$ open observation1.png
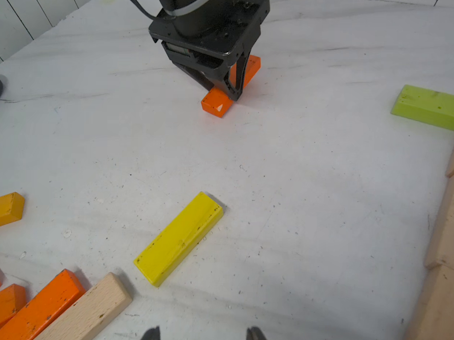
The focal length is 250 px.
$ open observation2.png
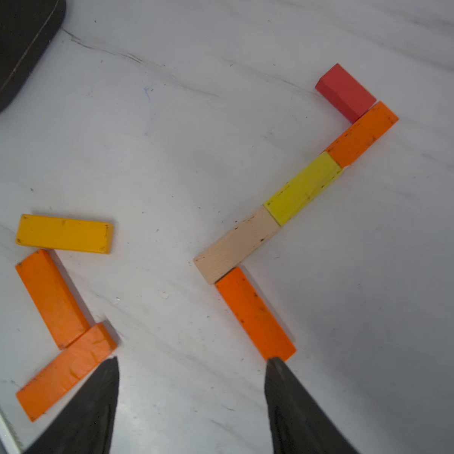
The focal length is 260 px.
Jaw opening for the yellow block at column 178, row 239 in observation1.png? ~0.031 m
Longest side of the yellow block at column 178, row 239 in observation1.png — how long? ~0.089 m
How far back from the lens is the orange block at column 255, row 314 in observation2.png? ~0.238 m
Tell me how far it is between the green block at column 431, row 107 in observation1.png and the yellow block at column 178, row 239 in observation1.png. ~0.277 m
